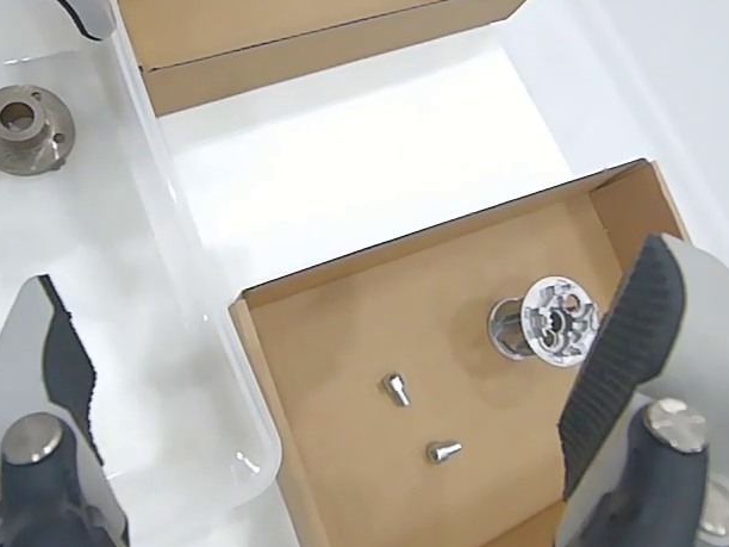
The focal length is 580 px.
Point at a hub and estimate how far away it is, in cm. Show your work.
Location: (23, 131)
Endpoints: (23, 85), (23, 175)
Size in the image = 175 - 85 = 90 px
Actual size: about 5.3 cm
Distance = focal length * actual size / size in the image = 580 * 5.3 / 90 = 34.2 cm
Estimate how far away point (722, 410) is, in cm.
7.9
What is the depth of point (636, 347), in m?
0.089
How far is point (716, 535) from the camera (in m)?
0.075
